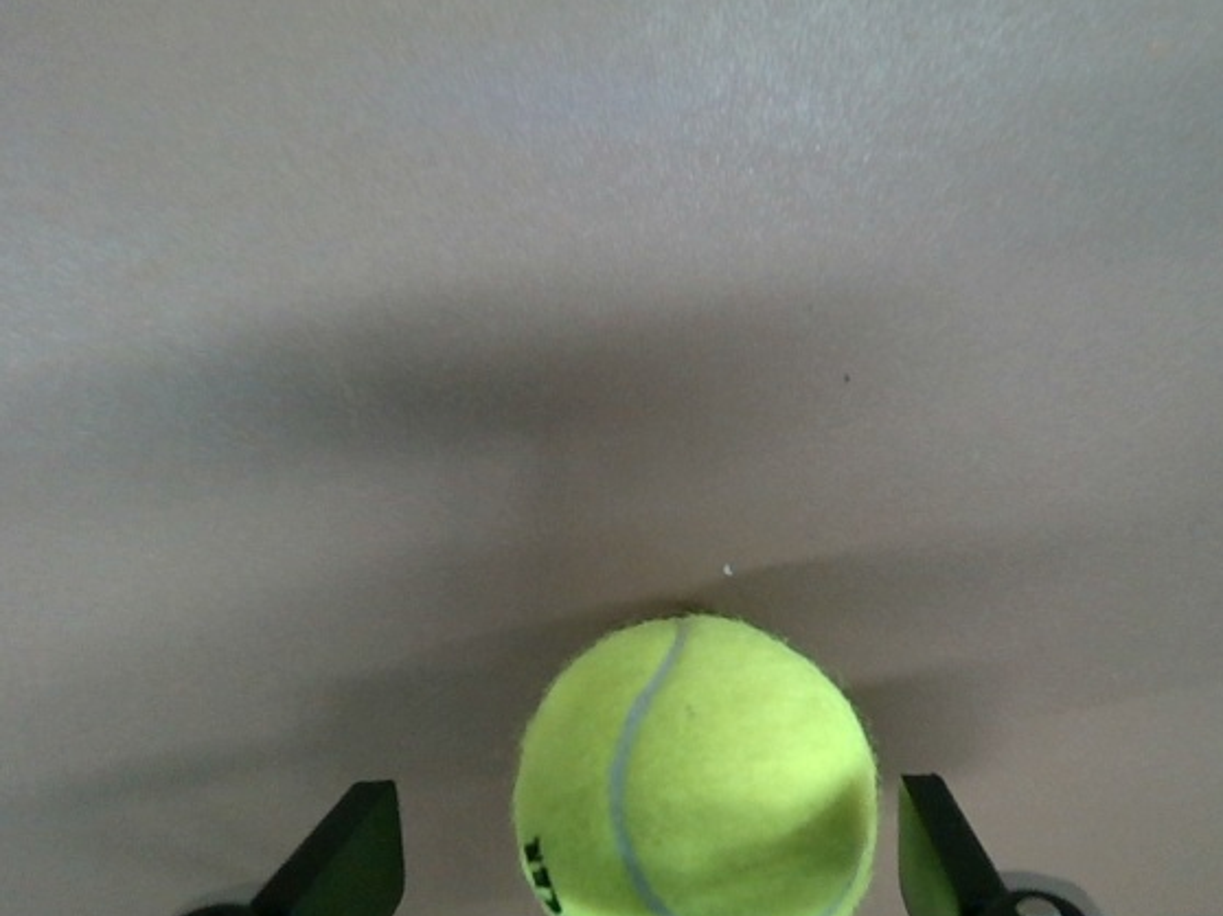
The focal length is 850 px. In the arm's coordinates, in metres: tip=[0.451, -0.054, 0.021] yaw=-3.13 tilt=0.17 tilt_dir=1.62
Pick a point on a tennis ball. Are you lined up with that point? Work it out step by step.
Tennis ball: at (698, 805)
Where the gripper would land: (650, 798)
Offset right in the picture ≈ 0.009 m
Offset up in the picture ≈ 0.017 m
Picture right, in the arm's axes = (cos(yaw), sin(yaw)) = (cos(-3.13), sin(-3.13)) = (-1.000, -0.012)
Picture up, in the arm's axes = (-sin(yaw), cos(yaw)) = (0.012, -1.000)
Move = offset right × picture right + offset up × picture up = 0.009 × (-1.000, -0.012) + 0.017 × (0.012, -1.000) = (-0.009, -0.017) m
Target = tip + move = (0.451, -0.054) + (-0.009, -0.017) = (0.442, -0.071) m
Length of the move = √((-0.009)² + (-0.017)²) = 0.019 m
Lined up (within 0.02 m)? 0.019 < 0.02, so yes
